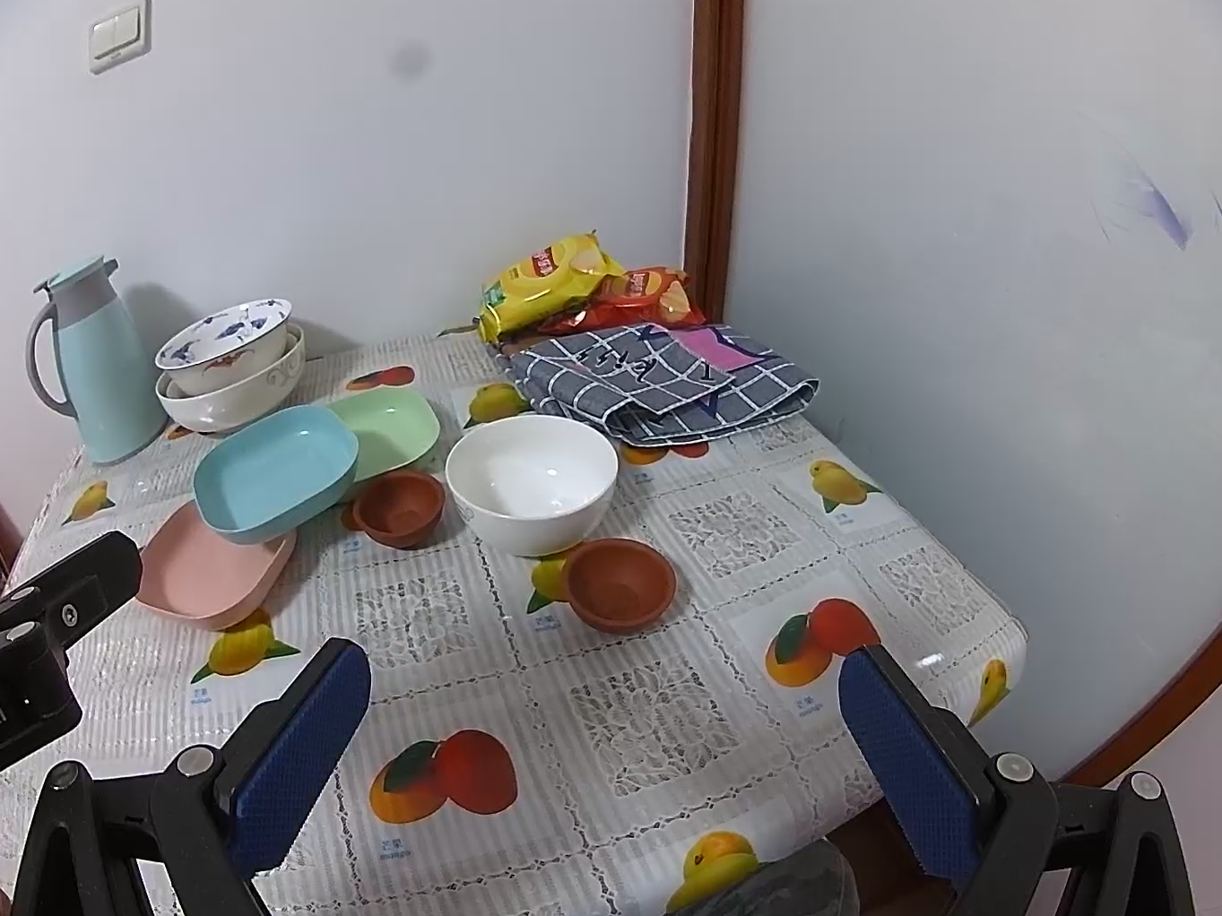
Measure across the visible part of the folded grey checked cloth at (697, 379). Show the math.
True size ≈ 27.8 cm
Edge pixels: (528, 401), (799, 367)
Apparent size = √((799 - 528)² + (401 - 367)²) = 273 px
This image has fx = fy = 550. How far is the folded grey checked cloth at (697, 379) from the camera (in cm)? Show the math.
Distance = focal length × true size / apparent size = 550 × 27.8 / 273 = 56.0 cm
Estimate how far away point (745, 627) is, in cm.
34.6
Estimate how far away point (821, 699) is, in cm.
29.9
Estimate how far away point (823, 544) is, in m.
0.40
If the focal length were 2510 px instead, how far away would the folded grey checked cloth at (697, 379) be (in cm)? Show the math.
Distance = focal length × true size / apparent size = 2510 × 27.8 / 273 = 255.6 cm
